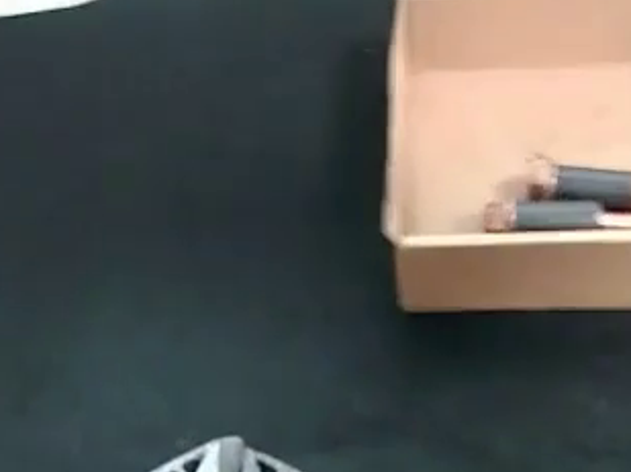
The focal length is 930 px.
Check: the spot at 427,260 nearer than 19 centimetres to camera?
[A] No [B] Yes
[A]
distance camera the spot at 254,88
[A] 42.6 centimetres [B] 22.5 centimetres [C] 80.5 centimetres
[A]
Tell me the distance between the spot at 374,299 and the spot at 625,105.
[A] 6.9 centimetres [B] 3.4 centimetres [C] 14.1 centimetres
[C]
